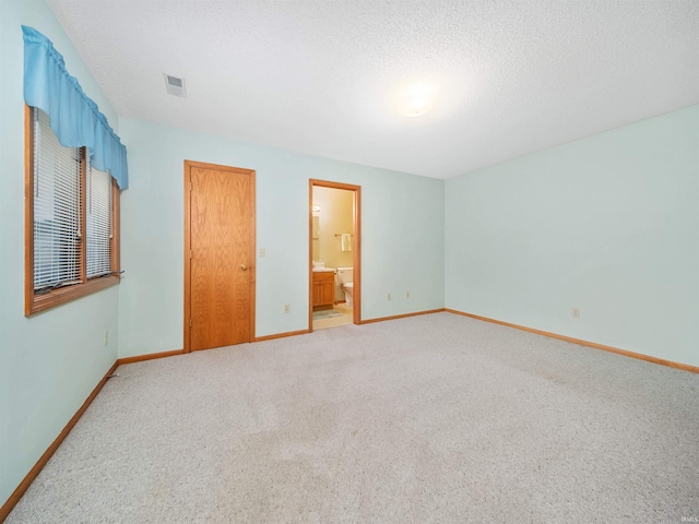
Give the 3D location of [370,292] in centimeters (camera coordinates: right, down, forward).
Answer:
(33, 47, 407)

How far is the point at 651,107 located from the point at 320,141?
10.4ft

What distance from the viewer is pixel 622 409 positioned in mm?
1802

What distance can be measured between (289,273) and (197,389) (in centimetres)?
161

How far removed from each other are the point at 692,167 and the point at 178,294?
5093mm

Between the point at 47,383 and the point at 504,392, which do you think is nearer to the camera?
the point at 47,383

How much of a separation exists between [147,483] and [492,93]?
334 cm

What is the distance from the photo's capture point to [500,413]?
5.85 ft

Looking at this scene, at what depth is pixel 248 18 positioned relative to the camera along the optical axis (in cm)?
146

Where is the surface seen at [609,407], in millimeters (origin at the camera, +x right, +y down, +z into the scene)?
(1825, 1022, 1830)

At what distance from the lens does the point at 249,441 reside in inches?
59.5

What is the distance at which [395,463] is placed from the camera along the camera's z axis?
135cm

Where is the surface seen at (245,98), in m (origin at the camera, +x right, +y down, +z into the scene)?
(-0.88, -1.38, 2.21)

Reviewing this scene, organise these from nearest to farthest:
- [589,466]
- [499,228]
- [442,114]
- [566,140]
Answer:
[589,466] < [442,114] < [566,140] < [499,228]

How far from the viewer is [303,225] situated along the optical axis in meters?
3.44

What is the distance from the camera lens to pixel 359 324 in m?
3.95

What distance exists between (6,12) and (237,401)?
2.31 m

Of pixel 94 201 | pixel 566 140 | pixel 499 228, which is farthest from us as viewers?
pixel 499 228

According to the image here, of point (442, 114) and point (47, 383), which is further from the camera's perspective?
point (442, 114)

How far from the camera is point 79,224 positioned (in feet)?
5.86

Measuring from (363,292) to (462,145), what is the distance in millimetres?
2367

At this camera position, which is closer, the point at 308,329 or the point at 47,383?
the point at 47,383

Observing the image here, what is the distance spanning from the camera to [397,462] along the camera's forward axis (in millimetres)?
1357
